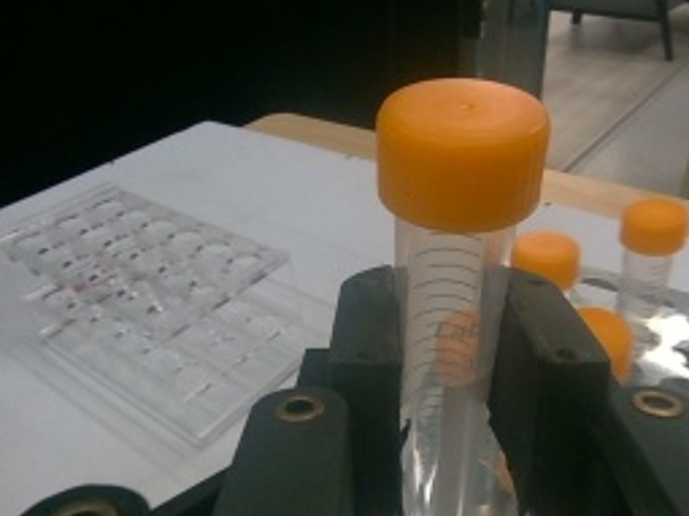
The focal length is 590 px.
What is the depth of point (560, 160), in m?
2.184
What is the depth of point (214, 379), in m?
0.313
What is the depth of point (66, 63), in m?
0.842
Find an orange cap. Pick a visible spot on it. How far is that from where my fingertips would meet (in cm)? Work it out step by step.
Where the fingertips would meet: at (448, 358), depth ≈ 11.2 cm
Orange cap: at (655, 220), depth ≈ 19.1 cm
Ahead = object depth − fingertip depth = 19.1 − 11.2 = 7.9 cm
Right of the fingertips ≈ 7.4 cm
Down from the fingertips ≈ -4.0 cm
Distance = √(ahead² + right² + down²) = √(7.9² + 7.4² + (-4.0)²) = 11.5 cm
